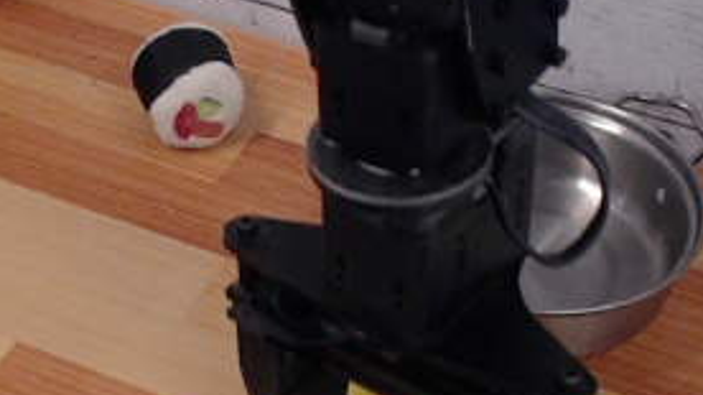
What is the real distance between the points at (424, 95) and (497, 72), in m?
0.016
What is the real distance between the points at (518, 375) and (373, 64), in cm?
7.8
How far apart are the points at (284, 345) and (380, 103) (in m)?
0.086
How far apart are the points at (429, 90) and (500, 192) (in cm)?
5.0
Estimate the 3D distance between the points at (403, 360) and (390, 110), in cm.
7.9
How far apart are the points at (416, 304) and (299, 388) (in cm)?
6.3
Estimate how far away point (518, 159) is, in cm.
35.0
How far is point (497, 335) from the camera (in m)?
0.351
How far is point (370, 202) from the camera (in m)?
0.321
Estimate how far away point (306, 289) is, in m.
0.367
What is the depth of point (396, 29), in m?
0.303
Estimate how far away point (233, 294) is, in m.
0.397
